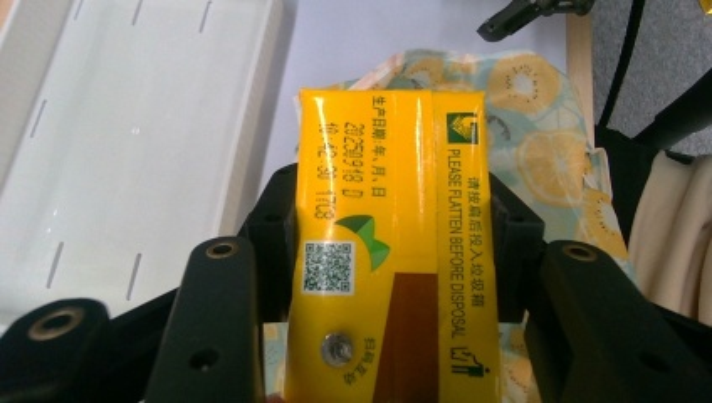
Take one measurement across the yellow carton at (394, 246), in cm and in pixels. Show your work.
Actual size ≈ 4.4 cm
Endpoints: (299, 246), (491, 246)
Size in pixels = 491 − 299 = 192 px
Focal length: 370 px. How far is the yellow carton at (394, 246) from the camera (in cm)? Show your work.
Depth = focal length × actual size ÷ size in pixels = 370 × 4.4 ÷ 192 = 8.5 cm
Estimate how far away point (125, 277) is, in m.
0.27
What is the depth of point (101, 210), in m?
0.29
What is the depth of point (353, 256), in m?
0.08
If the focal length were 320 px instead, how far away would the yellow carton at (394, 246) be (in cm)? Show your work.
Depth = focal length × actual size ÷ size in pixels = 320 × 4.4 ÷ 192 = 7.3 cm
